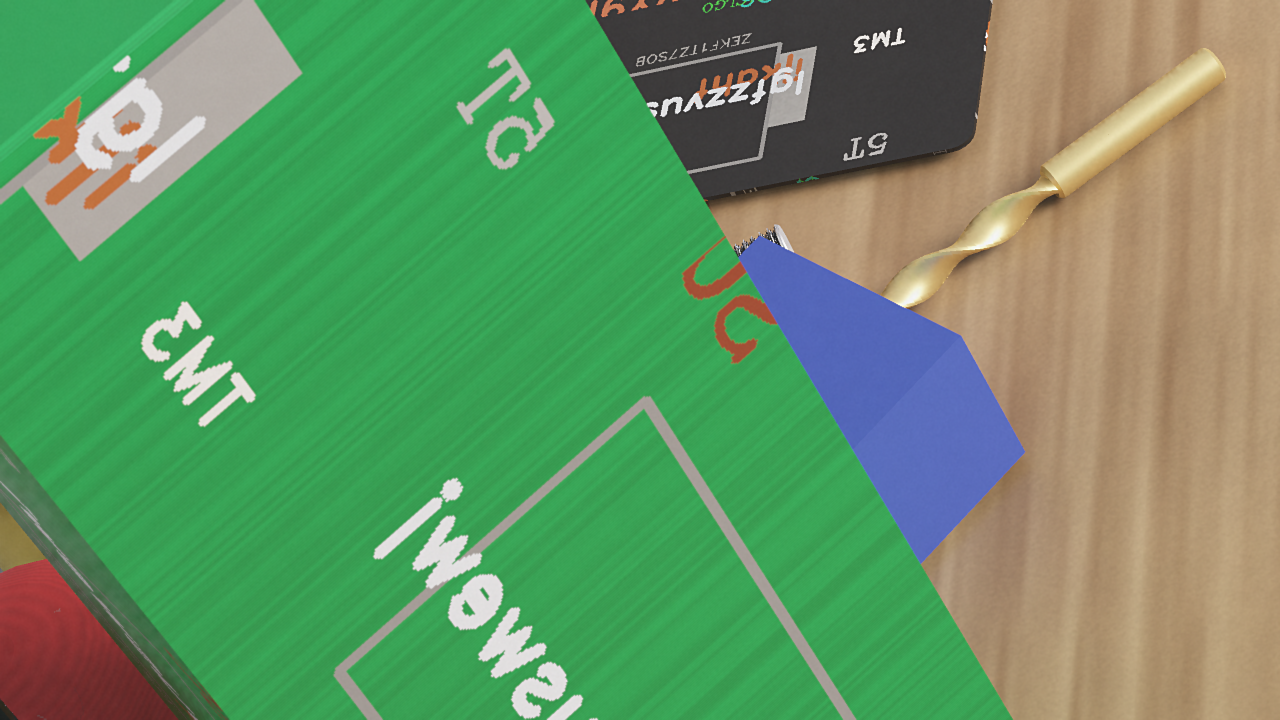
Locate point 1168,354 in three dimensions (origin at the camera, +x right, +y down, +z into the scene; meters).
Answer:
(0.073, -0.001, 0.576)

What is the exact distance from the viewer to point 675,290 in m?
0.411

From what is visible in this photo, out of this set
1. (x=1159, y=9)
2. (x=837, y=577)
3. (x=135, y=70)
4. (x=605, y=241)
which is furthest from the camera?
(x=1159, y=9)

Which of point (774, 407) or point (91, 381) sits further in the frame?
point (774, 407)

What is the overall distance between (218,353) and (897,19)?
0.276 metres

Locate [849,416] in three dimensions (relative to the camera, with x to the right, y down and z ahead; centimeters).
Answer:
(2.8, 0.8, 55.5)

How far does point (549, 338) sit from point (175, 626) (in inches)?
1.80

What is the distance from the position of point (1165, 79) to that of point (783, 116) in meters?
0.065

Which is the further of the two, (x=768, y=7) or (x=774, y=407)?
(x=768, y=7)

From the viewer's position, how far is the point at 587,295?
405 mm

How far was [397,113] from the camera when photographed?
38.3 centimetres

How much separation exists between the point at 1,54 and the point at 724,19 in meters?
0.299

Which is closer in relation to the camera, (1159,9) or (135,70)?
(135,70)

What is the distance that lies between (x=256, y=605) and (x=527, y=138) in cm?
5.2

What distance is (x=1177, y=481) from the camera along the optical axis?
1.836 ft

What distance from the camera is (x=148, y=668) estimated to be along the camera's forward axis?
18.36 inches

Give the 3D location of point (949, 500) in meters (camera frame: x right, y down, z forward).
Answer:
(0.042, 0.019, 0.566)

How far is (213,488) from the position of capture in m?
0.390

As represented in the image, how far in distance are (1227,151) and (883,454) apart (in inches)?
3.12

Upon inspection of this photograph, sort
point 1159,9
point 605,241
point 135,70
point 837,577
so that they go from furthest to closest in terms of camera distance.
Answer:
point 1159,9, point 837,577, point 605,241, point 135,70

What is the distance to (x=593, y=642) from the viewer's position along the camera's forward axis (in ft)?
1.394

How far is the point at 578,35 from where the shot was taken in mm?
391

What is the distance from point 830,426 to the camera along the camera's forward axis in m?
0.431
